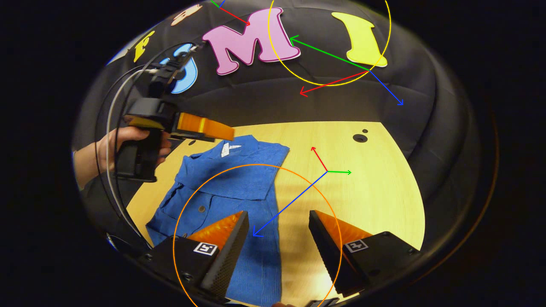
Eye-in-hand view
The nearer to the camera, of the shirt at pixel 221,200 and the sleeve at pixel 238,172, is the shirt.
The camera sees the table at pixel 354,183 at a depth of 0.284 m.
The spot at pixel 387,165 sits 0.289 m from the camera.
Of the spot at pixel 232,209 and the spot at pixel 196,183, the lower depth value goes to the spot at pixel 232,209.
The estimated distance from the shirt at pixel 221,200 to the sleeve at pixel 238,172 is 0.108 m.
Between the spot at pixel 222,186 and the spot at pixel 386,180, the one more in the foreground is the spot at pixel 386,180.
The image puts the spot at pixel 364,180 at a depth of 0.280 m.
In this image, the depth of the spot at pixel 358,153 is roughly 0.360 m.
